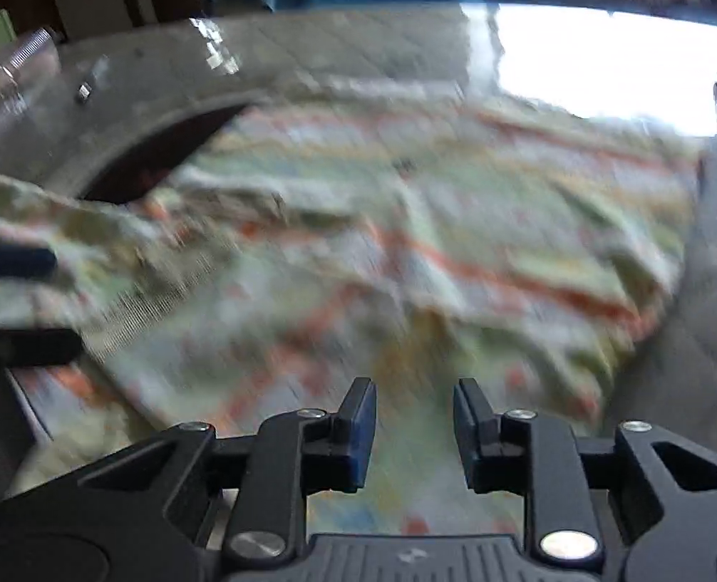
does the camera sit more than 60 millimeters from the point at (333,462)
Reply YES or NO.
YES
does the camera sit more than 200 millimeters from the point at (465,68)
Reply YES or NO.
YES
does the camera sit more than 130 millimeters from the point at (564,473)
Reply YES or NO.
NO
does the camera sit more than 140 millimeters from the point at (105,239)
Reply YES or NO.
YES
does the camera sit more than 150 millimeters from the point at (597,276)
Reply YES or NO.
YES
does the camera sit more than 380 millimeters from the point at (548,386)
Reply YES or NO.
NO
